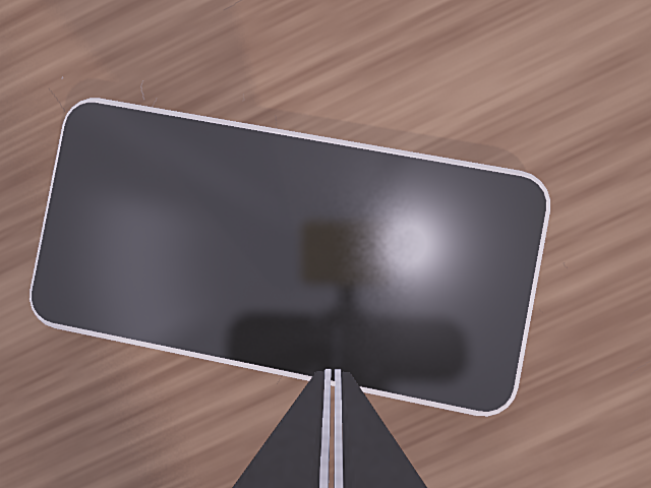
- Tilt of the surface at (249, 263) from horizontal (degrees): 0
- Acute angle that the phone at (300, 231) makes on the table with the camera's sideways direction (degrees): 11
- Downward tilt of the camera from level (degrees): 87
